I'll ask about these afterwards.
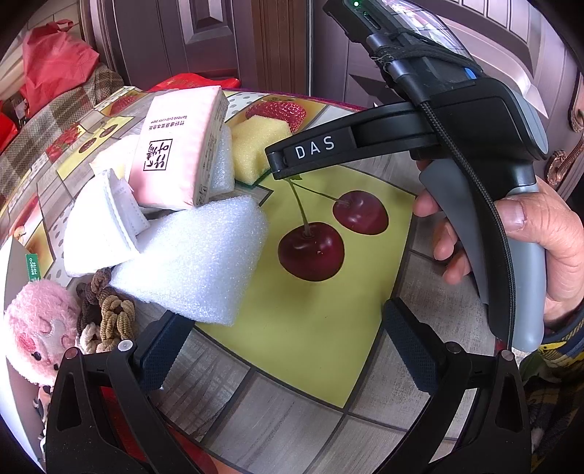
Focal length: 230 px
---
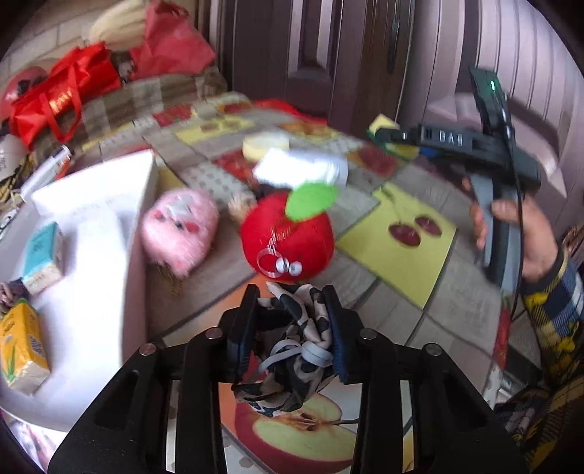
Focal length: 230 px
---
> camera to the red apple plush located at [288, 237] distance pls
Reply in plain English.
Around 5.6 inches.
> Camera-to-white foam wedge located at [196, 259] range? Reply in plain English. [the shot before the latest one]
Depth: 3.5 inches.
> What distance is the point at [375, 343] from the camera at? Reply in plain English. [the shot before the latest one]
It's about 3.8 inches away.
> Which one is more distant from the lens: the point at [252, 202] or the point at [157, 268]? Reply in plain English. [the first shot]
That's the point at [252, 202].
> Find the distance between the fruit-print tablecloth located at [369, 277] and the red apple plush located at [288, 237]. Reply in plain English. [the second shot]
Straight line: 3.2 inches.
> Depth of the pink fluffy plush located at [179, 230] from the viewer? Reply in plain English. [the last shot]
Maybe 5.9 inches.
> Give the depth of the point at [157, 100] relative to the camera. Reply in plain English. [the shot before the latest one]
That's 3.9 inches.
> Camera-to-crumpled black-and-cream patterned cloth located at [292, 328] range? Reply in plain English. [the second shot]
3.8 inches, roughly.
